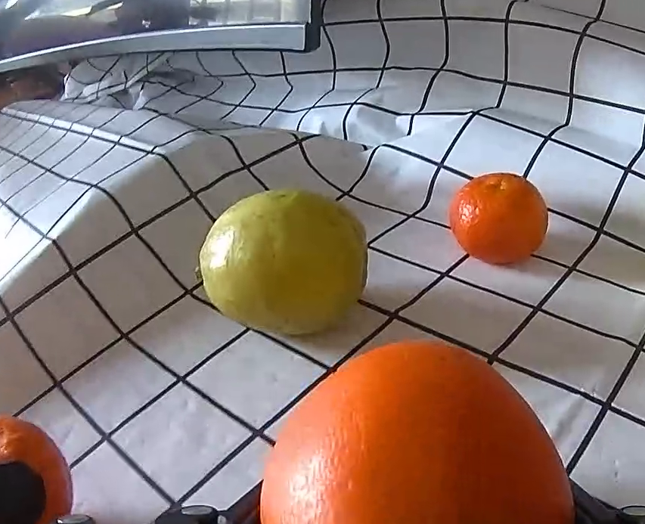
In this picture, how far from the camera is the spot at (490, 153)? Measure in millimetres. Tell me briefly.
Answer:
Looking through the camera, the spot at (490, 153) is about 294 mm away.
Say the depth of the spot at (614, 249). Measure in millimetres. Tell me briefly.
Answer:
The spot at (614, 249) lies at roughly 257 mm from the camera.
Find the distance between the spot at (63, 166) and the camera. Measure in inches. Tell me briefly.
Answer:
From the lens, the spot at (63, 166) is about 14 in away.
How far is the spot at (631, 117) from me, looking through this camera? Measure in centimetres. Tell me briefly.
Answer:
The depth of the spot at (631, 117) is 26 cm.
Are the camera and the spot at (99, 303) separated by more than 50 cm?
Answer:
No.
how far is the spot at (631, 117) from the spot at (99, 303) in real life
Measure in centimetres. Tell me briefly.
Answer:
Taking depth into account, the spot at (99, 303) and the spot at (631, 117) are 28 cm apart.
